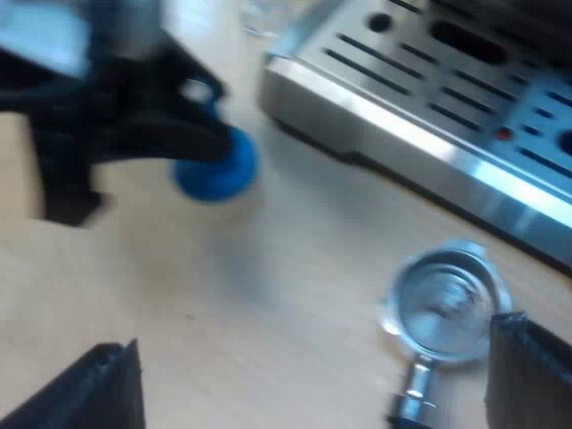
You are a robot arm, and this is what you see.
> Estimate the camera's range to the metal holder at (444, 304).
32.1 centimetres or so.
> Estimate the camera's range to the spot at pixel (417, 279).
32.2 centimetres or so.
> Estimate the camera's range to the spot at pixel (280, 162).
42.7 centimetres or so.
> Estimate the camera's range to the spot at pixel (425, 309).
32.1 centimetres or so.
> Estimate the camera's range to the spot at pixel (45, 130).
25.0 centimetres or so.
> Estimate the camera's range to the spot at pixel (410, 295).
32.2 centimetres or so.
